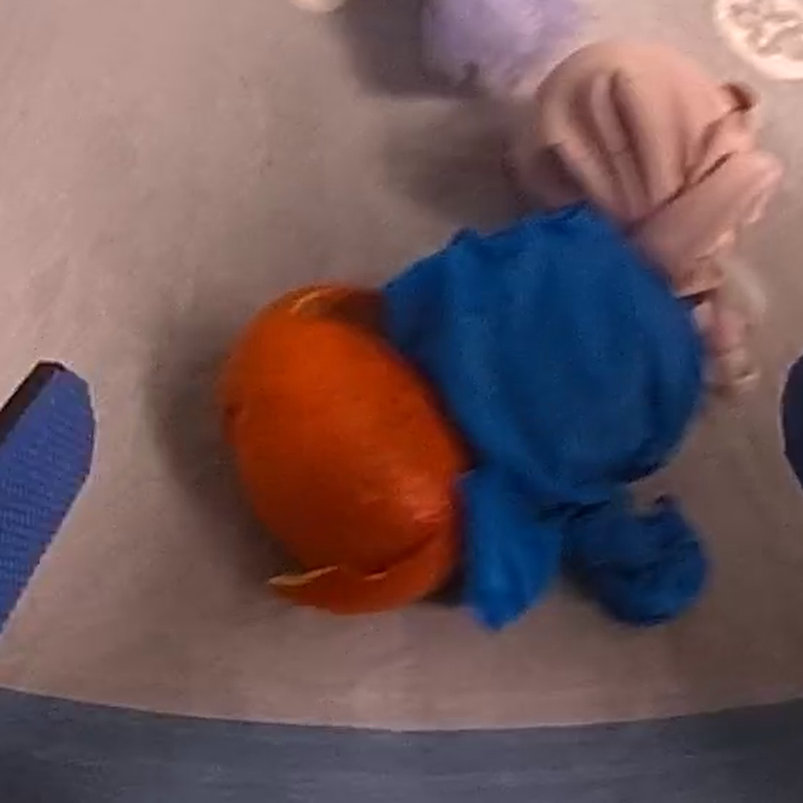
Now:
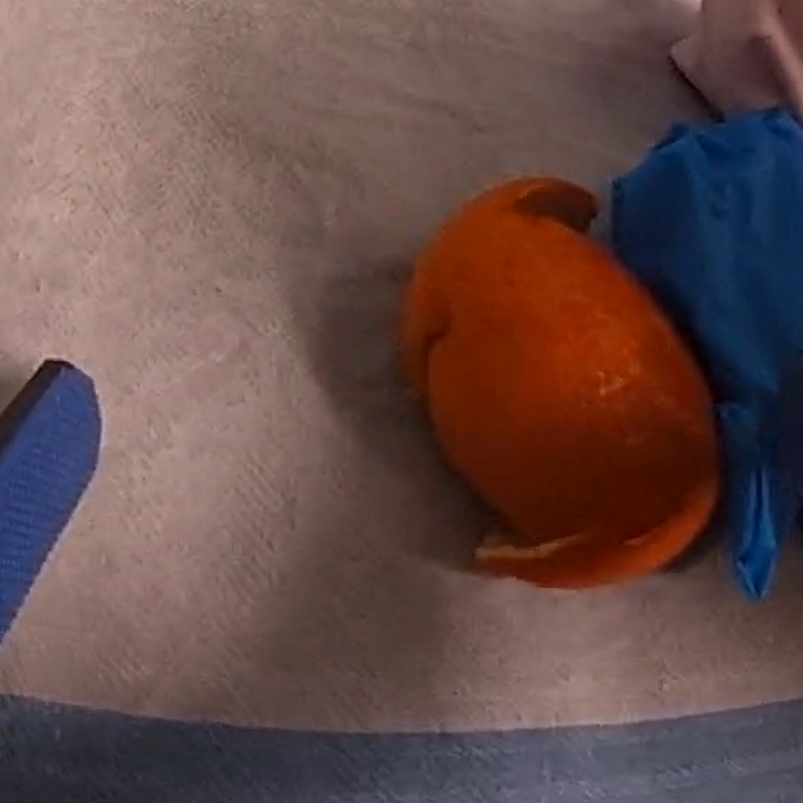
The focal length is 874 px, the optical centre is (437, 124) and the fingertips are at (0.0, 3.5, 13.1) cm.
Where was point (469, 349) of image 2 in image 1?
[256, 424]
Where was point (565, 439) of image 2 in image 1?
[319, 495]
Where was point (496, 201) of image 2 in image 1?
[282, 307]
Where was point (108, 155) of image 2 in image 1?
[13, 269]
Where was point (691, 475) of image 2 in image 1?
[427, 527]
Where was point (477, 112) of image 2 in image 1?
[317, 222]
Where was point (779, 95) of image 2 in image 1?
[579, 194]
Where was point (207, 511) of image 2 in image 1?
[75, 543]
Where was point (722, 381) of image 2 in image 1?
[472, 451]
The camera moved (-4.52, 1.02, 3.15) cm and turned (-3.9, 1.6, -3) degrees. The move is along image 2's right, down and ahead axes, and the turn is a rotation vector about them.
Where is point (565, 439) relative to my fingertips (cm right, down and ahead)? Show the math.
Match in image 1: (319, 495)
Lens distortion: large, but it has little effect on this depth
Without the rotation = (319, 495) rotated by (3.9, -1.6, 3) degrees = (280, 421)
Shift in x = 280 − 565 = -285 px
Pixels from centre = 280 − 437 = -157 px
Depth = (focal length × move right − pixels from centre × move ahead) / shift = (874 × (-4.52) − (-157) × 3.15) / (-285) = (-3950.48 − (-494.55)) / (-285) = -3455.93 / (-285) = 12.1 cm
Right of the camera ≈ 1.9 cm
Down from the camera ≈ 4.6 cm
Offset = (right, down, depth) − fingertips = (1.9, 4.6, 12.1) − (0.0, 3.5, 13.1) = (1.9, 1.1, -1.0) cm
Between the fingers? yes
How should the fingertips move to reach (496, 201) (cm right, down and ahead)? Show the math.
Match in image 1: (282, 307)
Lens distortion: small
Without the rotation = (282, 307) rotated by (3.9, -1.6, 3) degrees = (251, 238)
Shift in x = 251 − 496 = -245 px
Pixels from centre = 251 − 437 = -186 px
Depth = (focal length × move right − pixels from centre × move ahead) / shift = (874 × (-4.52) − (-186) × 3.15) / (-245) = (-3950.48 − (-585.9)) / (-245) = -3364.58 / (-245) = 13.7 cm
Right of the camera = (x − centre x) × depth / focal length = (496 − 437) × 13.7 / 874 = 0.9 cm
Down from the camera = (y − centre y) × depth / focal length = (201 − 124) × 13.7 / 874 = 1.2 cm
Offset = (right, down, depth) − fingertips = (0.9, 1.2, 13.7) − (0.0, 3.5, 13.1) = (0.9, -2.3, 0.6) cm
Between the fingers? no
